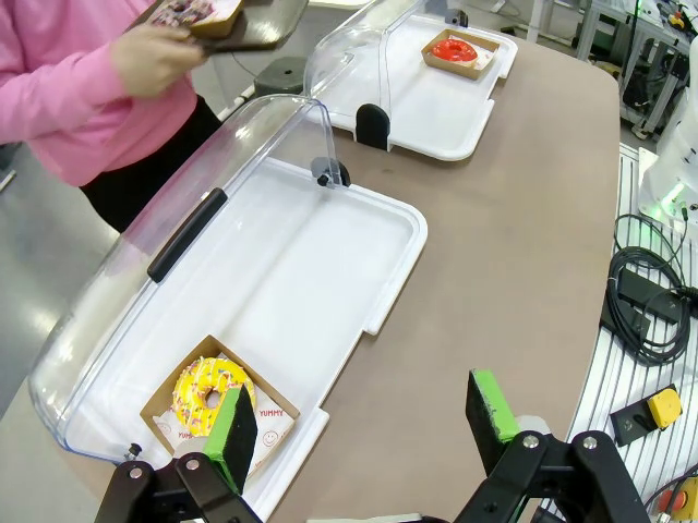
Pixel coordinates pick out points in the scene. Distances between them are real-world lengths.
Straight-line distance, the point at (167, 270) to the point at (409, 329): 10.9 inches.
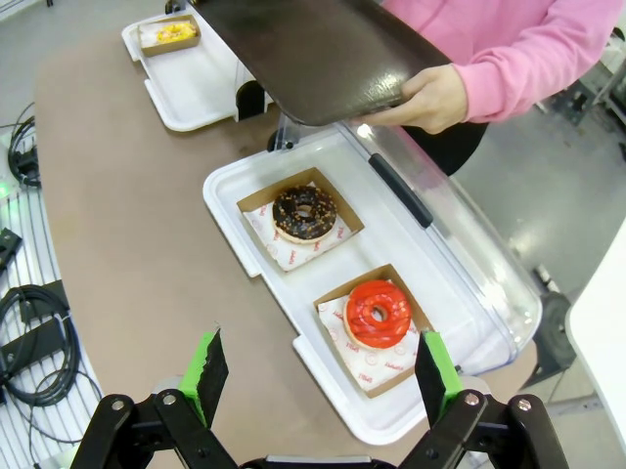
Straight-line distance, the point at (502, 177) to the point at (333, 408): 80.6 inches.
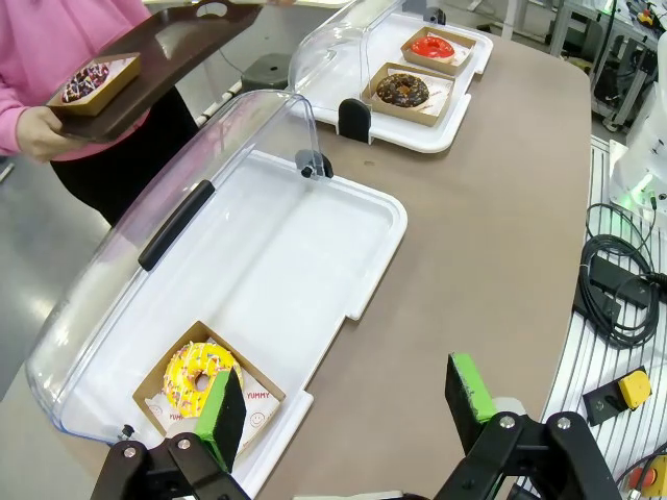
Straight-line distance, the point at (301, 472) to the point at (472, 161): 19.9 inches.
